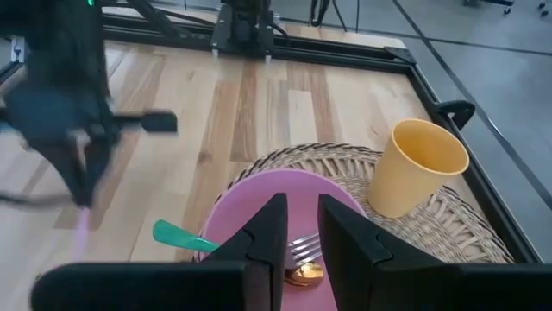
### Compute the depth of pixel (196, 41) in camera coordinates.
about 55.3 cm

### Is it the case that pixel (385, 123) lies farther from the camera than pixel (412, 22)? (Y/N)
N

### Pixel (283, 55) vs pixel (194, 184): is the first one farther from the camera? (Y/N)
Y

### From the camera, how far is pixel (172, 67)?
about 51.1 cm

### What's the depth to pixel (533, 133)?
about 205.8 cm

